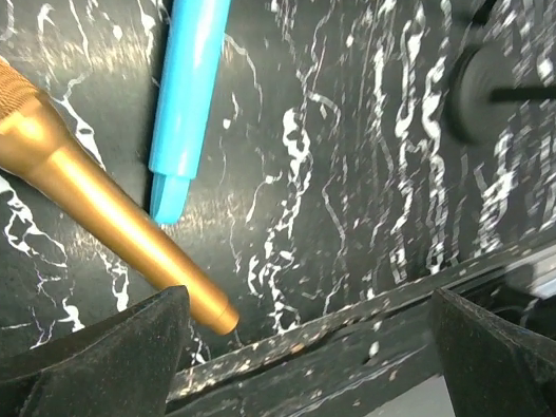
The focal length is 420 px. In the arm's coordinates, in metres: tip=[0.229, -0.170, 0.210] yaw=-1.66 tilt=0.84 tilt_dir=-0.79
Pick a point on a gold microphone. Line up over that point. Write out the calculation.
Gold microphone: pixel (30, 143)
Where the gripper would land: (164, 218)
Offset right in the picture ≈ -0.072 m
Offset up in the picture ≈ 0.051 m
Picture right, in the arm's axes = (cos(yaw), sin(yaw)) = (cos(-1.66), sin(-1.66)) = (-0.089, -0.996)
Picture up, in the arm's axes = (-sin(yaw), cos(yaw)) = (0.996, -0.089)
Move = offset right * picture right + offset up * picture up = -0.072 * (-0.089, -0.996) + 0.051 * (0.996, -0.089) = (0.057, 0.067) m
Target = tip + move = (0.229, -0.170) + (0.057, 0.067) = (0.286, -0.103) m
Length of the move = sqrt(0.057^2 + 0.067^2) = 0.088 m
Lined up before the move (within 0.02 m)? 0.088 >= 0.02, so no
